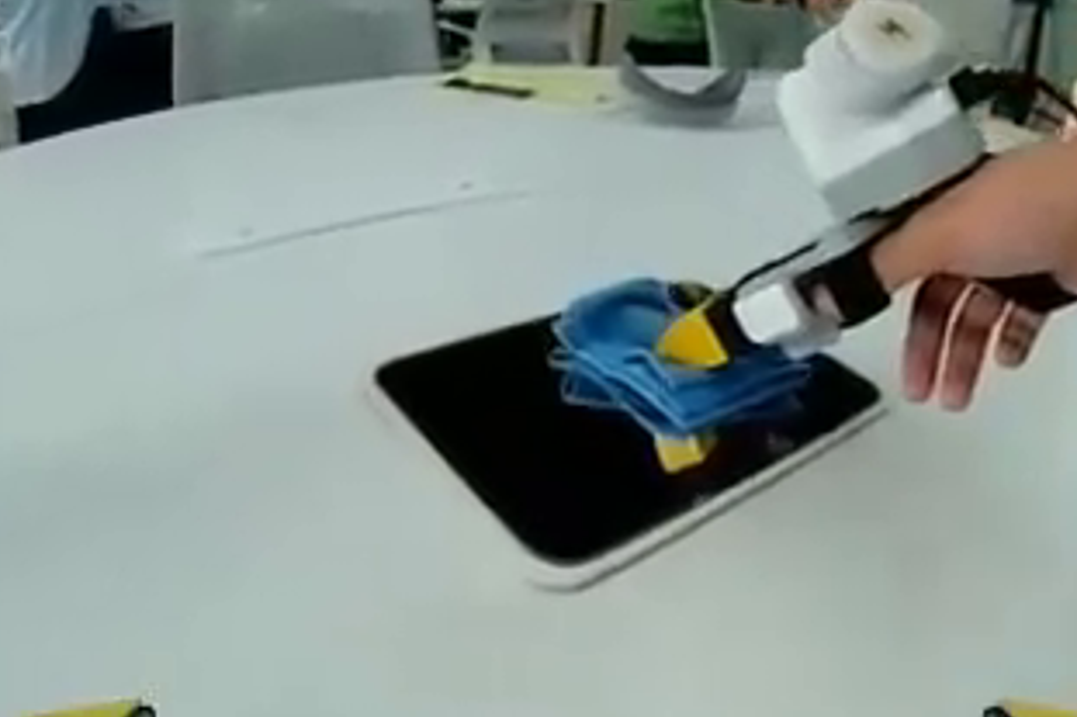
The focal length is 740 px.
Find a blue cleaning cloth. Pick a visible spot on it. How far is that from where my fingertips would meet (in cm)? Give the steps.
Where the fingertips would meet: at (532, 677), depth ≈ 12.4 cm
Blue cleaning cloth: at (611, 361), depth ≈ 36.0 cm
Forward = object depth - fingertip depth = 36.0 - 12.4 = 23.6 cm
Right of the fingertips ≈ 3.4 cm
Down from the fingertips ≈ -6.6 cm
Straight-line distance = √(forward² + right² + down²) = √(23.6² + 3.4² + (-6.6)²) = 24.7 cm
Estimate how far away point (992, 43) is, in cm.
133.7
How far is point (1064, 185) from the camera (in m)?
0.205
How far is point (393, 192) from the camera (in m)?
0.605
